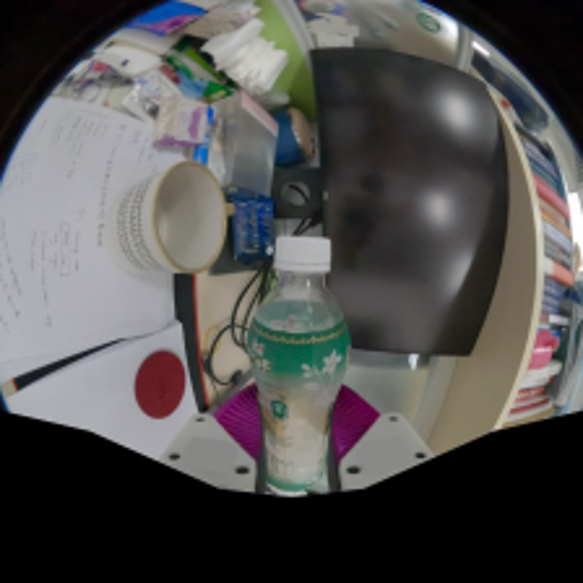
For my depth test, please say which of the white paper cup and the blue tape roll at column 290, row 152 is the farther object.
blue tape roll
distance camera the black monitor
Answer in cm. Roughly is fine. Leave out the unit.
24
